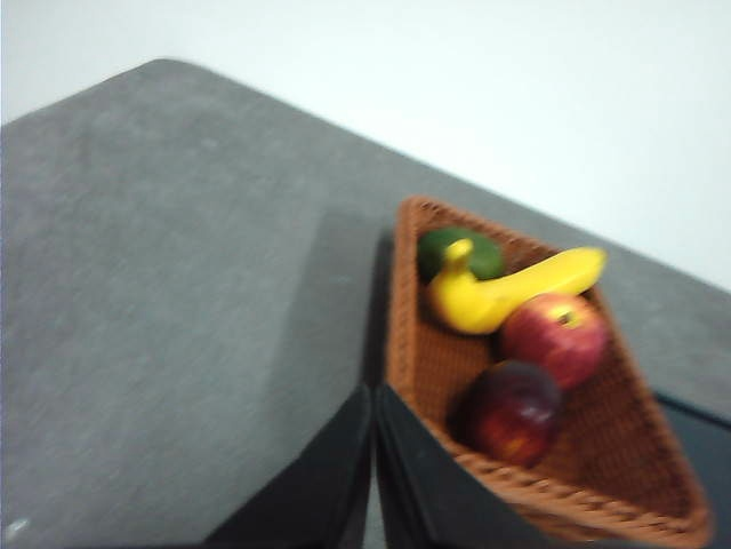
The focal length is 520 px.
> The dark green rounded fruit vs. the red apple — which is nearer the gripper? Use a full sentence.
Of the red apple and the dark green rounded fruit, the fingertips are closer to the red apple.
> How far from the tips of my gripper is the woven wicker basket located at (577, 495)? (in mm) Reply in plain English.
Straight-line range from the fingertips to the woven wicker basket: 185 mm.
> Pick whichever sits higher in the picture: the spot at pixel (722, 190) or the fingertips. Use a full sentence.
The spot at pixel (722, 190) is higher in the picture.
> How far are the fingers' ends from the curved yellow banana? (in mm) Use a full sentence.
Measured from the fingertips, the curved yellow banana is 304 mm away.
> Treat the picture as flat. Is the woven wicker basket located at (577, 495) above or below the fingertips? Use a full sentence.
The woven wicker basket located at (577, 495) appears below the fingertips in the picture.
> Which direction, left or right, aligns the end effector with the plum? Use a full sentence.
To line up with the plum, the gripper must shift right.
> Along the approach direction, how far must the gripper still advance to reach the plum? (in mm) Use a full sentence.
The fingertips would draw level with the plum after a forward move of 145 mm.
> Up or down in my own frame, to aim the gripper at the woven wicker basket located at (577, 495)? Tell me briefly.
Go down.
